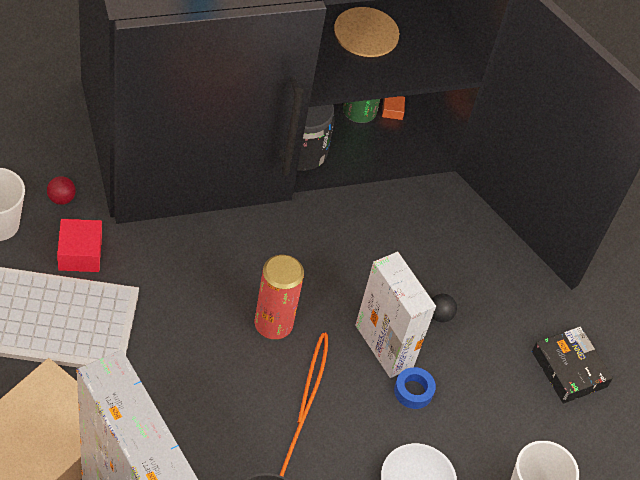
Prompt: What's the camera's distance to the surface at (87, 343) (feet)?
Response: I'd say 5.6 feet.

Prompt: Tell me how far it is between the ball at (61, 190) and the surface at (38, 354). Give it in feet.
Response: ~0.8 feet

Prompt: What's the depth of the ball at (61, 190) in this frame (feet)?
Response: Approximately 6.0 feet.

